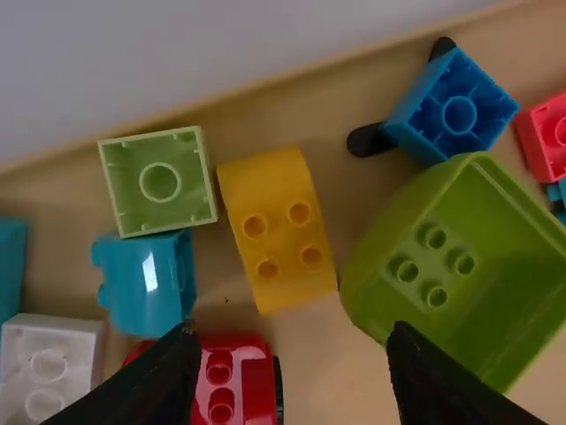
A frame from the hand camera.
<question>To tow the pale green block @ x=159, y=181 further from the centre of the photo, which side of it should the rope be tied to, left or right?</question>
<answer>left</answer>
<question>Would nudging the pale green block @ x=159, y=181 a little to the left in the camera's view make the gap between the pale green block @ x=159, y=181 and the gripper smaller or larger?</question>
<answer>larger</answer>
